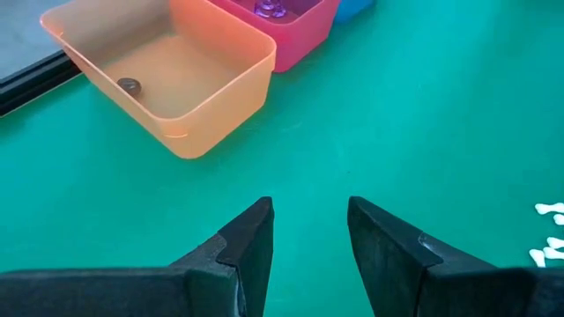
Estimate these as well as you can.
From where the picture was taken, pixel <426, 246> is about 7cm away.
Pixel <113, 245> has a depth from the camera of 22cm.
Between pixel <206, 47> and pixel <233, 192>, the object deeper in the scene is pixel <206, 47>.
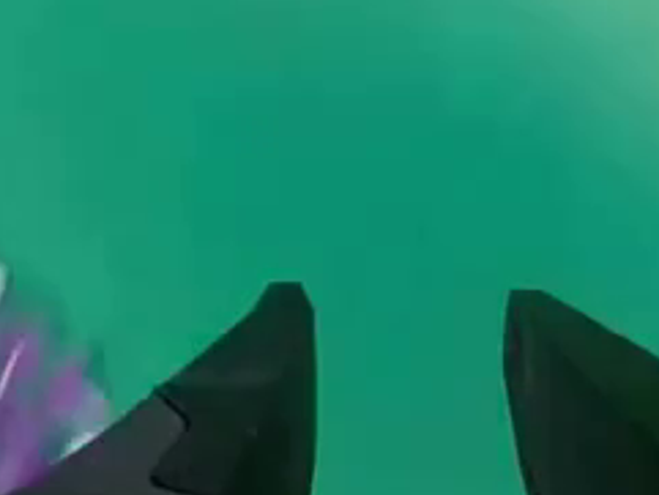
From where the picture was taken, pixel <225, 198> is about 24cm away.
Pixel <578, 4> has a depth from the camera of 21cm.
